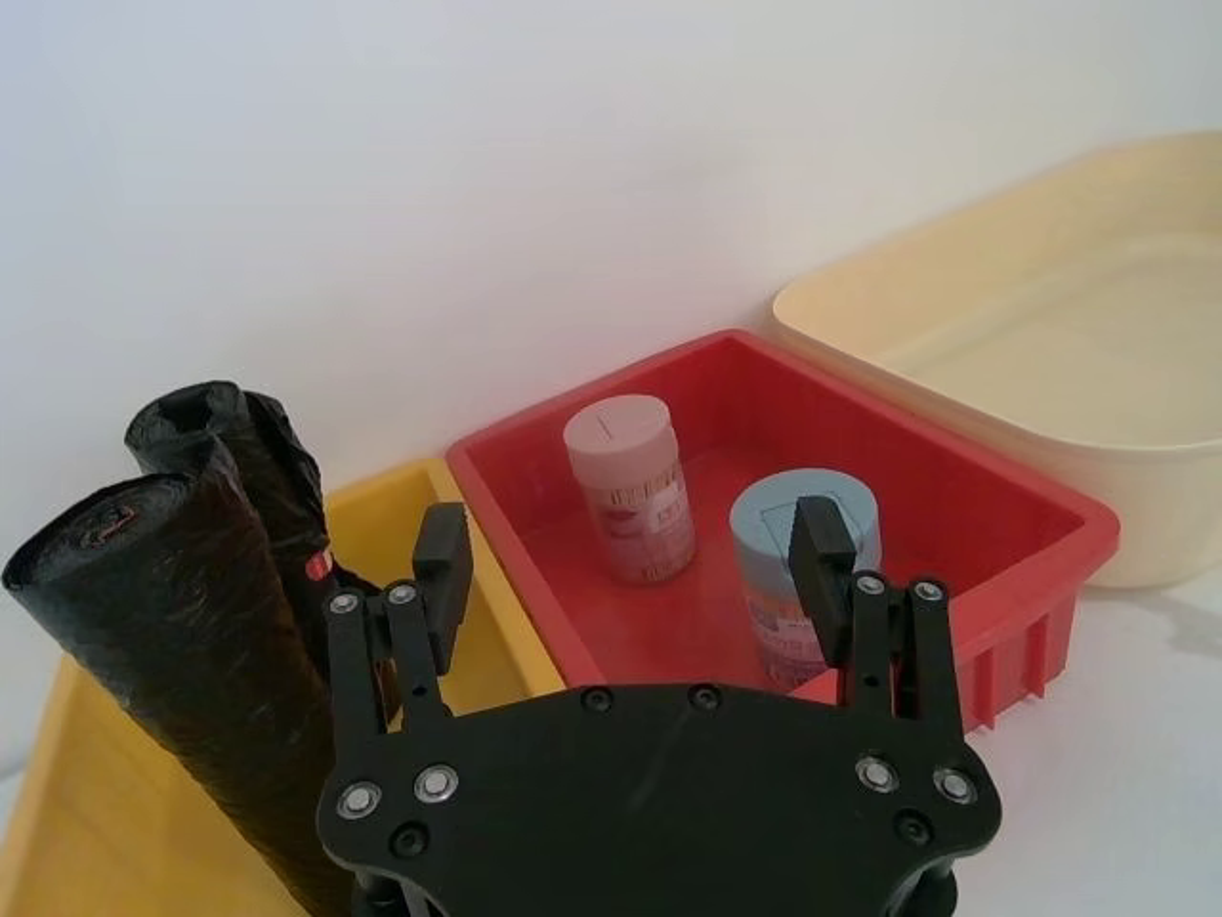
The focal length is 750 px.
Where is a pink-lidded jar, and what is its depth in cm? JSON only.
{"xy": [621, 440], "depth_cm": 33.4}
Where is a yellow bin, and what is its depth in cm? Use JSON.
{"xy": [117, 835], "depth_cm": 28.0}
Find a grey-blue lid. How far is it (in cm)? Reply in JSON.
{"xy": [760, 514], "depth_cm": 26.6}
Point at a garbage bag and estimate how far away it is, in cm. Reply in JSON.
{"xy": [149, 581], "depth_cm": 18.6}
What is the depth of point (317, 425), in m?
0.36
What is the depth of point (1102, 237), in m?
0.55
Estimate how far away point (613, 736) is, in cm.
10.9
